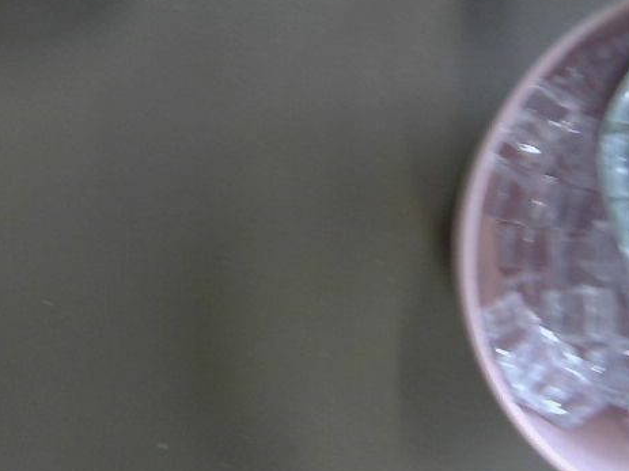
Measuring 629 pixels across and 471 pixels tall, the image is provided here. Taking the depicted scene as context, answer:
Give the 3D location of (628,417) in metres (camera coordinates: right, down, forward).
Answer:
(0.140, 0.081, 0.282)

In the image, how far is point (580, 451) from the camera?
25.0 cm

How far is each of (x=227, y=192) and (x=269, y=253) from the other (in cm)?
3.6

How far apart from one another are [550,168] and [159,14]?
0.196 meters

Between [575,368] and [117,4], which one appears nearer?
[575,368]

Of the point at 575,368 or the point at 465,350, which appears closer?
the point at 575,368

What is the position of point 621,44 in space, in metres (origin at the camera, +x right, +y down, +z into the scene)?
(0.120, -0.075, 0.240)

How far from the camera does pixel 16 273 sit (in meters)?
0.304

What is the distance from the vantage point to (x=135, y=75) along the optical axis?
11.89 inches

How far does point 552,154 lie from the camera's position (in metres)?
0.259

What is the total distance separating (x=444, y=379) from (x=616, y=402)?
7.9 centimetres

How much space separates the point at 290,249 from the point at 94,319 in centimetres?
10.0

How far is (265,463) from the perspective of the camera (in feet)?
1.029

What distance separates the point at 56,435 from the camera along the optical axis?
30.8 cm

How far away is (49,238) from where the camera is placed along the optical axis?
304mm

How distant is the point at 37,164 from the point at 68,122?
0.025 m

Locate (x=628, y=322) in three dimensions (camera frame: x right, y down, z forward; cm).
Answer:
(13.0, 3.6, 25.9)

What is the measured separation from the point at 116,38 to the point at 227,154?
0.253 feet

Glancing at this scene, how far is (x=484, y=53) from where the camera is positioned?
0.310 m

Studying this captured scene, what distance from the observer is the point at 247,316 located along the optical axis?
310mm
